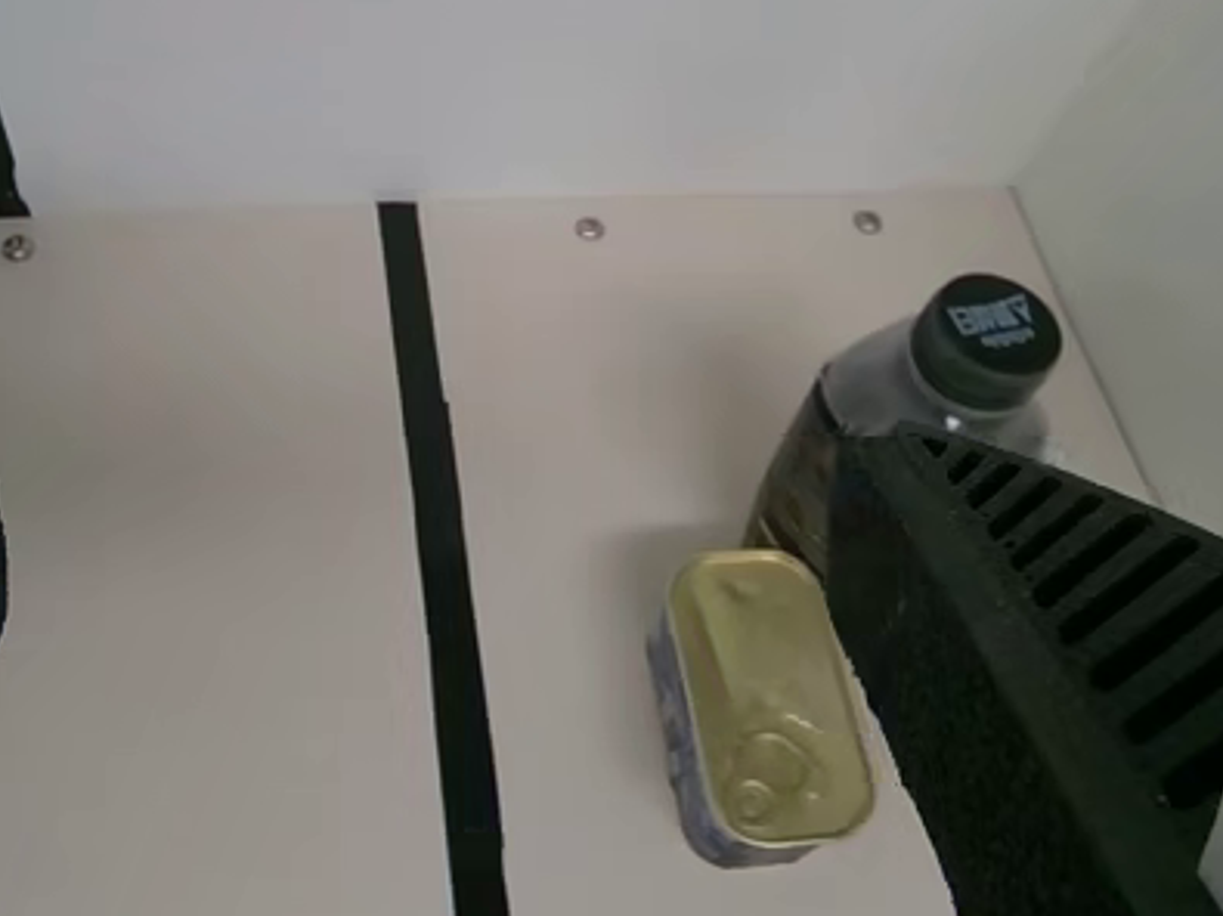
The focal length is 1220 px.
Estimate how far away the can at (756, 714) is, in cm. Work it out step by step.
Actual size ~ 10.4 cm
Endpoints: (722, 551), (788, 860)
Apparent size = sqrt((788 - 722)**2 + (860 - 551)**2) = 316 px
Depth = focal length * actual size / apparent size = 1220 * 10.4 / 316 = 40.2 cm
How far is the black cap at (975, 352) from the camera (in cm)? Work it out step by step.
Actual size ~ 4.1 cm
Endpoints: (937, 392), (1033, 295)
Apparent size = sqrt((1033 - 937)**2 + (392 - 295)**2) = 136 px
Depth = focal length * actual size / apparent size = 1220 * 4.1 / 136 = 36.8 cm
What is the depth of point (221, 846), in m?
0.40
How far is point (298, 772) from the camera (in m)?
0.42
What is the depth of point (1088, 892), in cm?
6.7
